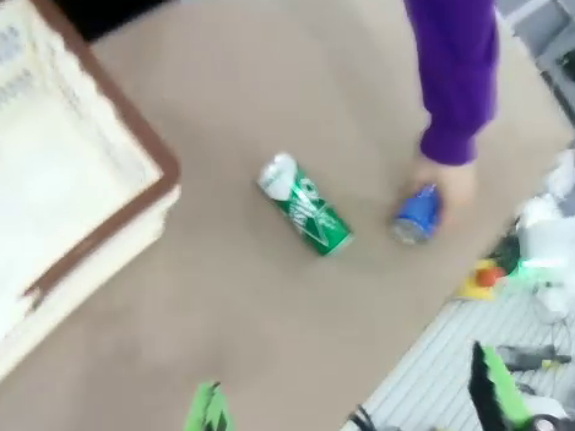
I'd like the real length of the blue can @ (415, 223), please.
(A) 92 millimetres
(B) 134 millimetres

(A)

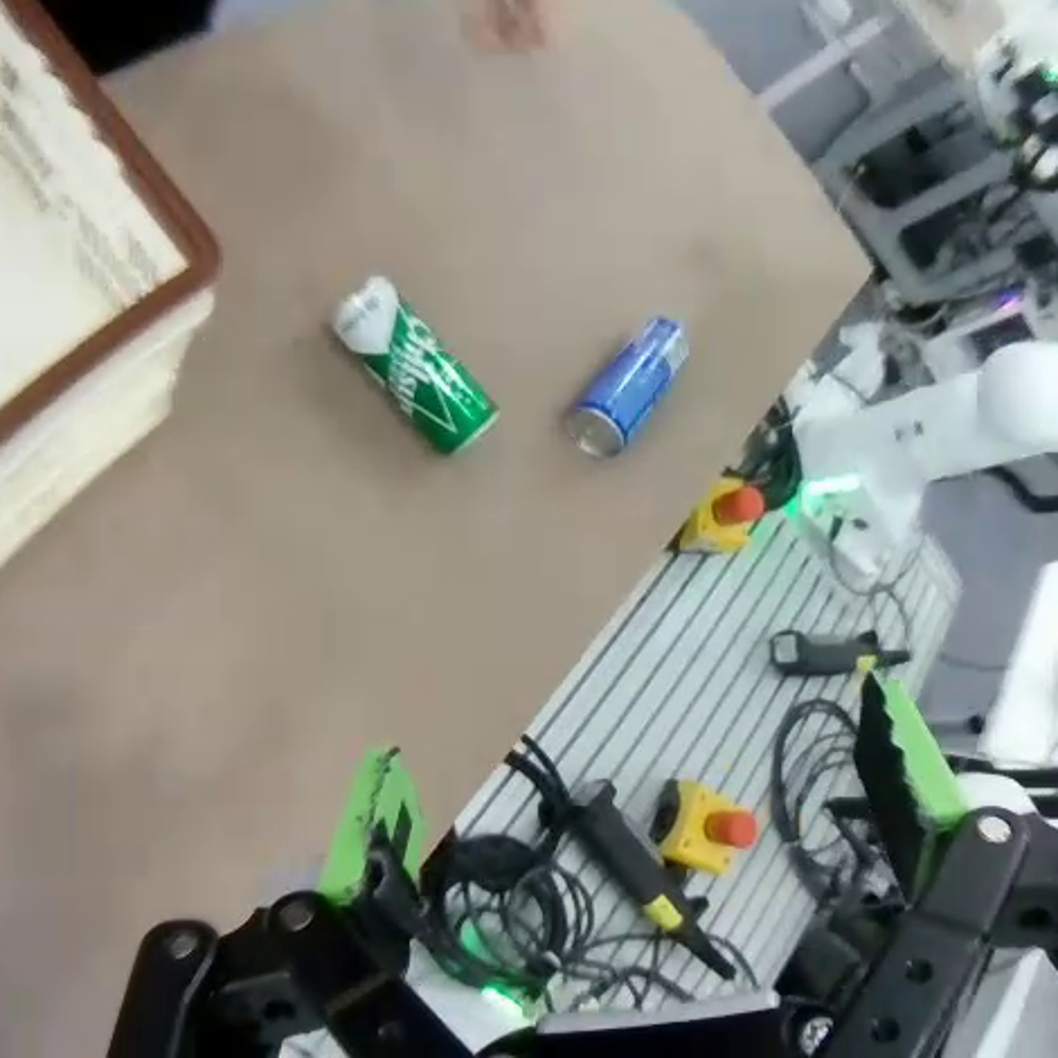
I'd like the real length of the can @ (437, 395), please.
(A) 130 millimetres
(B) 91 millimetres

(A)

